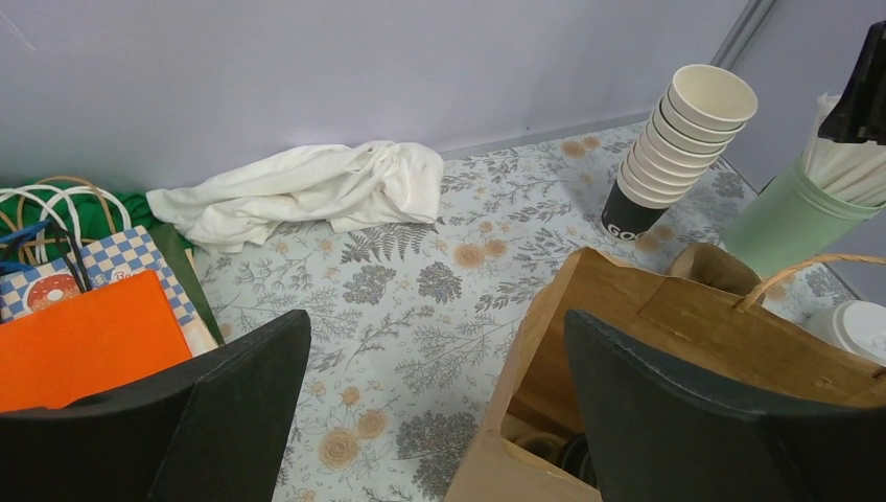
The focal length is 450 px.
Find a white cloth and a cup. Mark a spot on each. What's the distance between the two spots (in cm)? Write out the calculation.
White cloth: pixel (360, 187), depth ≈ 59.9 cm
Cup: pixel (712, 96), depth ≈ 48.7 cm
Offset across the image ≈ 41.3 cm
Depth offset = 59.9 − 48.7 = 11.2 cm
Distance = √(offset across the image² + depth offset²) = √(41.3² + 11.2²) = 42.8 cm
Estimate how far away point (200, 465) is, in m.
0.081
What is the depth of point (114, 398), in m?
0.074
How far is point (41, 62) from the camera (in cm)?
43.6
